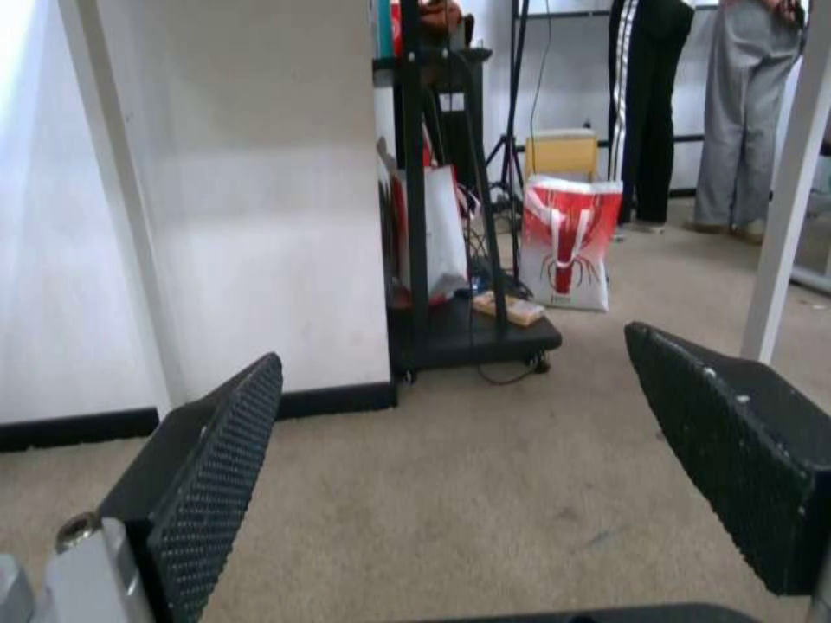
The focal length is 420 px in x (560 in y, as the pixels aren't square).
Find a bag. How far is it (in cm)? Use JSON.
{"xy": [570, 217], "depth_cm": 131.4}
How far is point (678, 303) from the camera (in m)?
1.408
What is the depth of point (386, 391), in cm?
94.9
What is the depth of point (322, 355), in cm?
91.3
